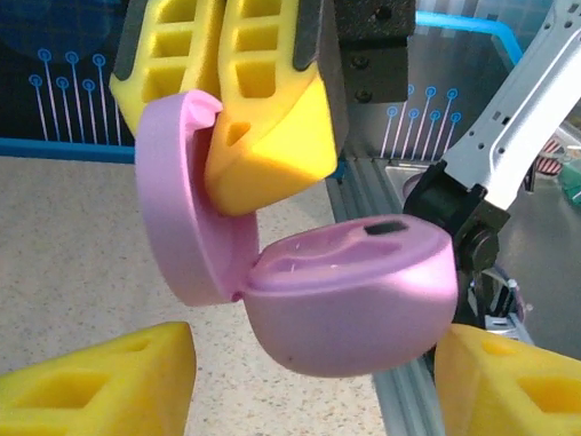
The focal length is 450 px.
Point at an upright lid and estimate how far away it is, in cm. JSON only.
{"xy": [177, 209], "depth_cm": 6.4}
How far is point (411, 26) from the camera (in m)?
0.148
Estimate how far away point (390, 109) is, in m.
0.710
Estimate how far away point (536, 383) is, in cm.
6.9
